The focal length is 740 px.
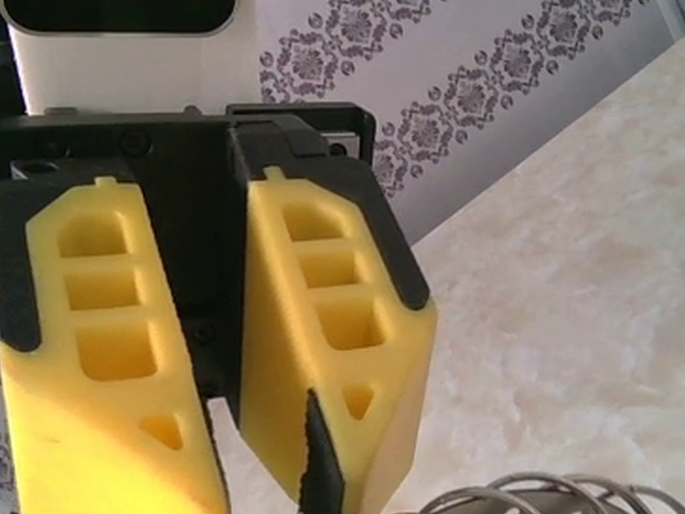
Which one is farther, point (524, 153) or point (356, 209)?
point (524, 153)

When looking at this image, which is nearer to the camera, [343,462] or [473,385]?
[343,462]

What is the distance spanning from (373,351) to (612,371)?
0.408 meters

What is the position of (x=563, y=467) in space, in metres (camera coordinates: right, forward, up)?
(0.132, 0.447, -0.127)

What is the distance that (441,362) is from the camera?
59.4 cm

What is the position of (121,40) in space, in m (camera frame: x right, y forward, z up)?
(-0.044, 0.146, 0.043)

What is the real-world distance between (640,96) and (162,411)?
724 millimetres

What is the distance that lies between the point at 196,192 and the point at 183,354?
0.184 ft

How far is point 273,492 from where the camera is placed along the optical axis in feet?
1.924

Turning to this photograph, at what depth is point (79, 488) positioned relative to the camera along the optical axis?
0.099 meters

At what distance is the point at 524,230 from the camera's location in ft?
2.200

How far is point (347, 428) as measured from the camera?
4.10 inches

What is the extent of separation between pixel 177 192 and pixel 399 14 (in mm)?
639

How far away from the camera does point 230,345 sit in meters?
0.161

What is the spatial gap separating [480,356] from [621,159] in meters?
0.233

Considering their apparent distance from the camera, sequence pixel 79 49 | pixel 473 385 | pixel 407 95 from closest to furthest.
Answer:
pixel 79 49 → pixel 473 385 → pixel 407 95

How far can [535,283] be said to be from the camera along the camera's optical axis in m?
0.601

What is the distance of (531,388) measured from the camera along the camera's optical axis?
51.2 centimetres

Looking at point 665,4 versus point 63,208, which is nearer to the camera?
point 63,208

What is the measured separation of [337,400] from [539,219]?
23.27 inches

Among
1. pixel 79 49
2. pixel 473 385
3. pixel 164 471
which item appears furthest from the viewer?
pixel 473 385

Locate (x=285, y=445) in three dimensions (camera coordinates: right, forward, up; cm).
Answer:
(-1.0, 12.5, -3.2)

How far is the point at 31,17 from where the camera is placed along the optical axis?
0.455 ft
